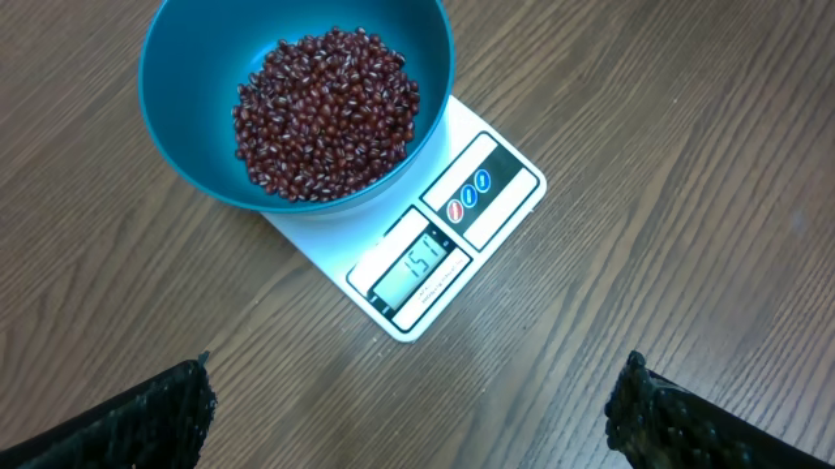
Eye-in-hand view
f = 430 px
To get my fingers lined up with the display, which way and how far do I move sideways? 0.4 cm to the left.
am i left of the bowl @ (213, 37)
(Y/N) N.
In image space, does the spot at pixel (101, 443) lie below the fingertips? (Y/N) Y.
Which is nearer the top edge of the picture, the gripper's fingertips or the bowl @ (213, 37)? The bowl @ (213, 37).
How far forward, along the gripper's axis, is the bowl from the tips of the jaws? Roughly 21.7 cm.
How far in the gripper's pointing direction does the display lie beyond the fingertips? Roughly 17.3 cm.
